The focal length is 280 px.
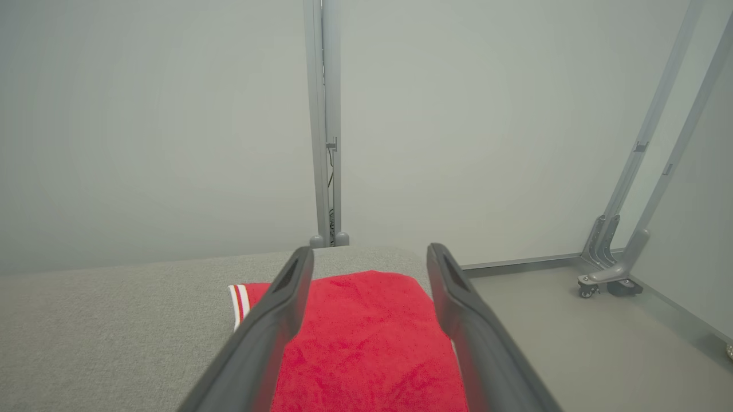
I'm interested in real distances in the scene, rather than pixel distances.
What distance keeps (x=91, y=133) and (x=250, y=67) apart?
0.340 metres

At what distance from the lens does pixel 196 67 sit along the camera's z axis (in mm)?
535

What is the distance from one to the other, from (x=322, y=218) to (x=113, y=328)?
476mm

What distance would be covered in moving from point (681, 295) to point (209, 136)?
1256mm

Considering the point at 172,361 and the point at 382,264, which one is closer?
the point at 172,361

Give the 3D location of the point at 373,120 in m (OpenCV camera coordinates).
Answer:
(0.019, -0.196, 0.661)

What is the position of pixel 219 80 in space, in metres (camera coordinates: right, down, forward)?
(-0.289, -0.246, 0.554)

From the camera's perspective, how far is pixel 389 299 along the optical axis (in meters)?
0.281

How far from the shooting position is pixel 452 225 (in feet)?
2.744

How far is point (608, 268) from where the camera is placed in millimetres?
963

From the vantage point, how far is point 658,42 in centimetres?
65.9

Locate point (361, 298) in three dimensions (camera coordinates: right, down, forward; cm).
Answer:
(-0.4, 9.3, 28.0)

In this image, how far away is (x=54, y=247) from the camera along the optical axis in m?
0.619

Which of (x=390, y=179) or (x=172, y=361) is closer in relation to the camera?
(x=172, y=361)

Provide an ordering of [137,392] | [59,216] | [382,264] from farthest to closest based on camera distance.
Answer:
[59,216] → [382,264] → [137,392]

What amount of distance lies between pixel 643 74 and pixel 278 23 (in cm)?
89.8

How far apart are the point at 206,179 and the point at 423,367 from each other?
23.84 inches

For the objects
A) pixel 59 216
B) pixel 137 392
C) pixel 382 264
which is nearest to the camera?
pixel 137 392

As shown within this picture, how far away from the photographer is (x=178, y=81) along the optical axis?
0.538 m

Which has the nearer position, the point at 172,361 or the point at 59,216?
the point at 172,361

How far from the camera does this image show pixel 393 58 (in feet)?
1.993

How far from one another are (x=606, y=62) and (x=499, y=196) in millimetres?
411

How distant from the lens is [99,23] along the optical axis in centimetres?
46.5
